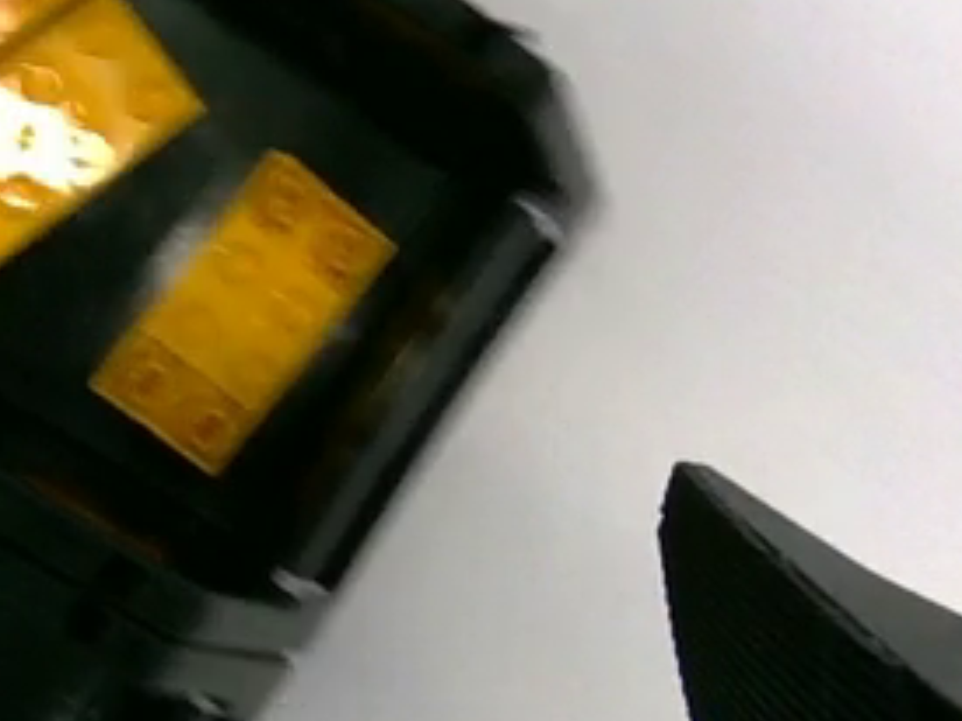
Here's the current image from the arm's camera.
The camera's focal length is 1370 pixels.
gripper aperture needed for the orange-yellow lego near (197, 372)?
Approximately 3.2 cm.
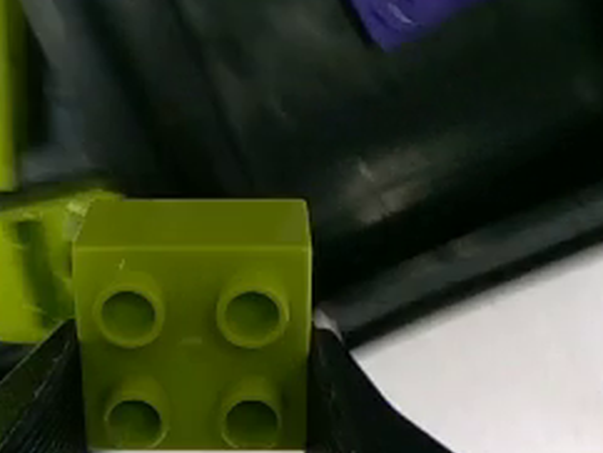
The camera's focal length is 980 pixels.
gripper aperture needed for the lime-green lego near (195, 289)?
Approximately 3.3 cm.
